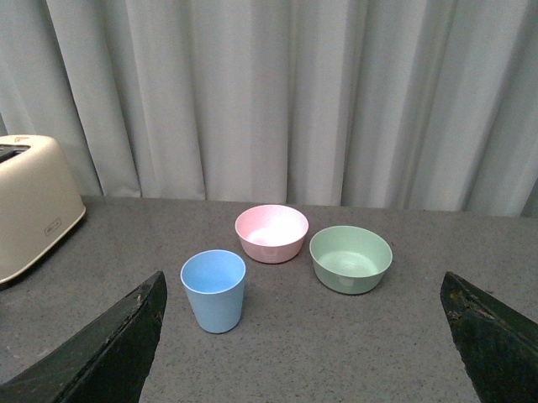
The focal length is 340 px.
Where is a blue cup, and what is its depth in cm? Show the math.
Pixel: (212, 276)
Edges: (212, 250), (212, 332)
Apparent size = 332 - 250 = 82 px
True size ≈ 10.1 cm
Depth = focal length * true size / apparent size = 340 * 10.1 / 82 = 41.9 cm
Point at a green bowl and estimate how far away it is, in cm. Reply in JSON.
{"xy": [351, 258], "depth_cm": 53.8}
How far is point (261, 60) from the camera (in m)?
0.550
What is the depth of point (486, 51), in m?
0.540
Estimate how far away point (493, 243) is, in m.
0.583
